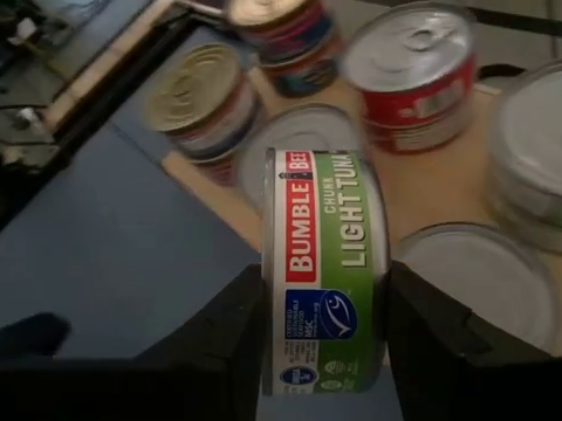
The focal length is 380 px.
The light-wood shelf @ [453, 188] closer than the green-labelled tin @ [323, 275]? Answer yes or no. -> No
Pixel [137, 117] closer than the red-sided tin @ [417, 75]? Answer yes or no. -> No
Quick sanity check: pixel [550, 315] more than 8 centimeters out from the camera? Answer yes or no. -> Yes
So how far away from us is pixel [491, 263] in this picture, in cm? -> 18.9
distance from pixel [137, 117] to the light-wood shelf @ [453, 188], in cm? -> 43.3
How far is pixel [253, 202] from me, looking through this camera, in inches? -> 9.4
